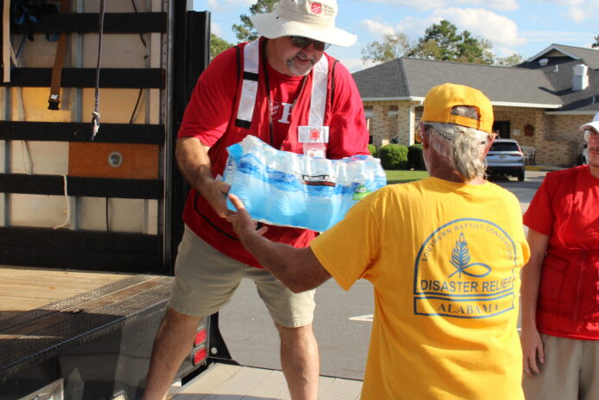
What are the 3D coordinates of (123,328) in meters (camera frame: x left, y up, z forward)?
(0.76, -0.55, 3.31)

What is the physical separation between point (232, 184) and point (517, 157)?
90.3ft

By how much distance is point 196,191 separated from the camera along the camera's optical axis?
336cm

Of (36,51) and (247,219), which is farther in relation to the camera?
(36,51)

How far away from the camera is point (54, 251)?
4881 millimetres

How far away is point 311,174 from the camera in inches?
122

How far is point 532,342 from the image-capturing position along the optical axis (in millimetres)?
3394

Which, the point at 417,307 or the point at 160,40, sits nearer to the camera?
the point at 417,307

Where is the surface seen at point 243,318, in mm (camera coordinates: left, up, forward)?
(564, -1181, 7749)

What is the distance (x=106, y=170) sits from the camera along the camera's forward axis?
476cm

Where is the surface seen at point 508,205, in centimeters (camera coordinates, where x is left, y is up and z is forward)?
(-61, -2, 225)

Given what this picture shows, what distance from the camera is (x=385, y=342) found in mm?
2245

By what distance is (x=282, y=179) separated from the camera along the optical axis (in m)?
3.05

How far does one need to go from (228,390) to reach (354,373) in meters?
2.39

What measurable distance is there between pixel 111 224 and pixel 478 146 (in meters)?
3.15

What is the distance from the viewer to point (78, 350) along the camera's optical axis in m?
2.98

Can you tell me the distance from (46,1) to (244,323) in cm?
380

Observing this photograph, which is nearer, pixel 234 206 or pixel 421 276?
pixel 421 276

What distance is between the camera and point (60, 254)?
16.0 ft

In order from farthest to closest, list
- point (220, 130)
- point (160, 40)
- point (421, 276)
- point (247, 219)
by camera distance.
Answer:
point (160, 40) > point (220, 130) > point (247, 219) > point (421, 276)

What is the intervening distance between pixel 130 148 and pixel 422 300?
294cm

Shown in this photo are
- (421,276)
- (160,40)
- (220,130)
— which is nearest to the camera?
(421,276)

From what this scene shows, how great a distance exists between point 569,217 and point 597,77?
44858 mm
